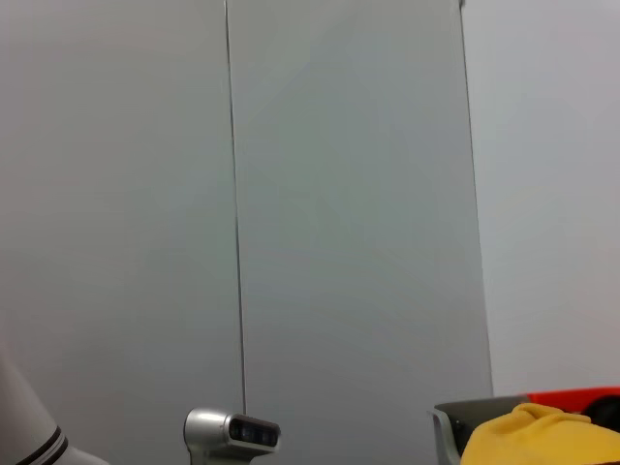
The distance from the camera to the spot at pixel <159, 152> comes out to eighty-one centimetres.
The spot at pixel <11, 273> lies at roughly seventy-three centimetres from the camera.
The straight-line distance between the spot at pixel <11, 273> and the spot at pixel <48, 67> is twenty-seven centimetres.
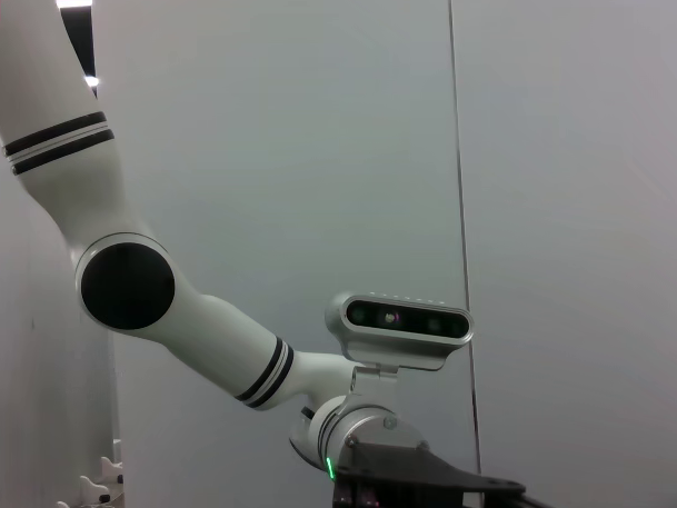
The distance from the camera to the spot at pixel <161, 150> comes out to seventy-five centimetres.
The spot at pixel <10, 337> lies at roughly two hundred sixty-six centimetres from the camera.
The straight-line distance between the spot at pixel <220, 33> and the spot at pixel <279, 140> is fourteen centimetres.
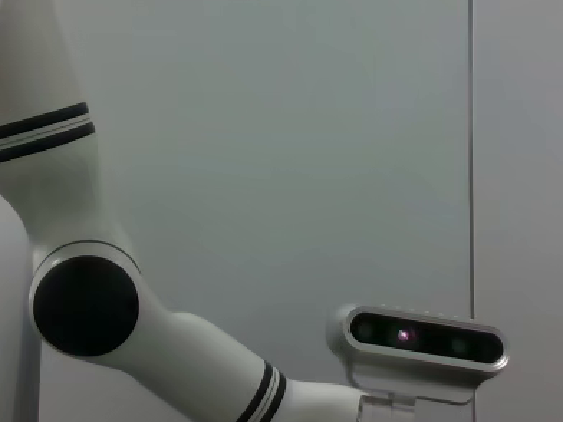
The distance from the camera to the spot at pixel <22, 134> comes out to fifty centimetres.
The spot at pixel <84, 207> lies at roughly fifty-one centimetres from the camera.
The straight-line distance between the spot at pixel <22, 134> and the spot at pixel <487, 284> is forty-eight centimetres.
